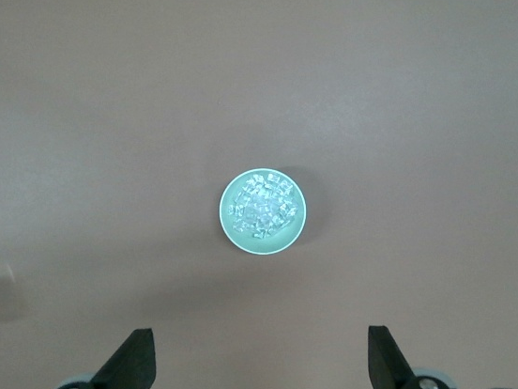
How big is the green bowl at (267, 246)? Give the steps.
Real size ≈ 13.6 cm
Edge pixels: (262, 168), (262, 254)
Size in the image = 254 − 168 = 86 px
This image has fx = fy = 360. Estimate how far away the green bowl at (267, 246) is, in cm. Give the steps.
Distance from the camera = focal length × real size ÷ size in the image = 360 × 13.6 ÷ 86 = 56.9 cm
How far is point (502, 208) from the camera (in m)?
0.611
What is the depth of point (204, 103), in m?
0.596
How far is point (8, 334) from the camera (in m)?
0.641
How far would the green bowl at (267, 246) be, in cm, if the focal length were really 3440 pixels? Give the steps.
Distance from the camera = focal length × real size ÷ size in the image = 3440 × 13.6 ÷ 86 = 544.0 cm
